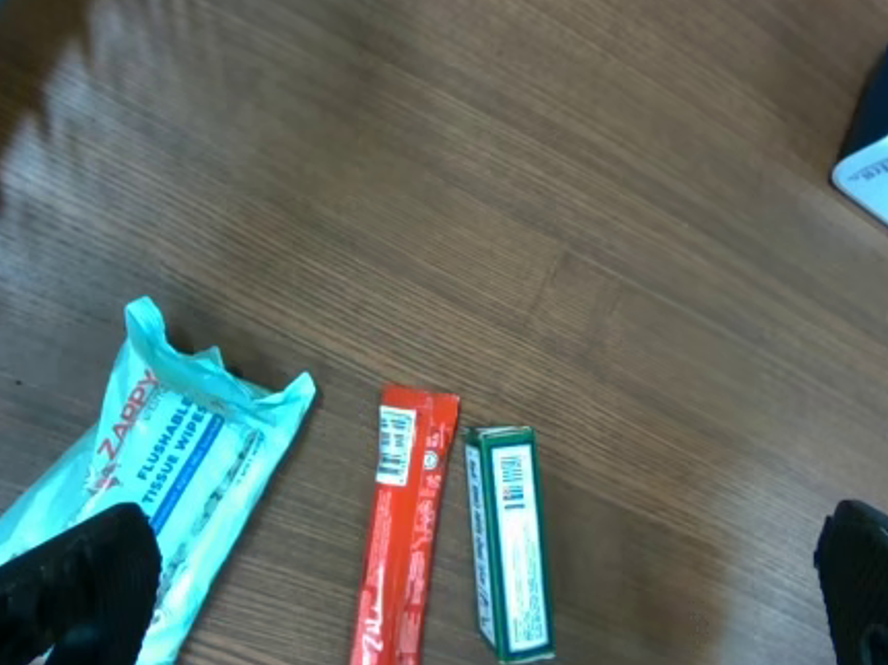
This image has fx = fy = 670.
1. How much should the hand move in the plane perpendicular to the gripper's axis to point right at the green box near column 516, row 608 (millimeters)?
10 to the right; 160 down
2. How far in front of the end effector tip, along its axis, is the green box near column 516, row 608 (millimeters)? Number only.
120
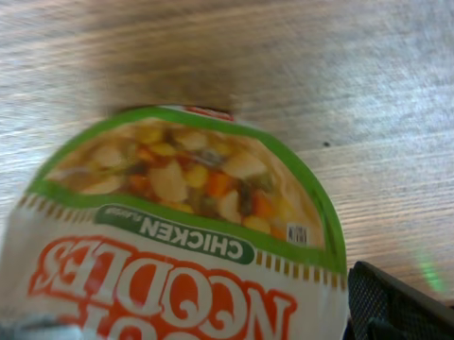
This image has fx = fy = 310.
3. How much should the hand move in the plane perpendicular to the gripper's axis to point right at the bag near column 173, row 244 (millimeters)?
4 to the left; 26 up
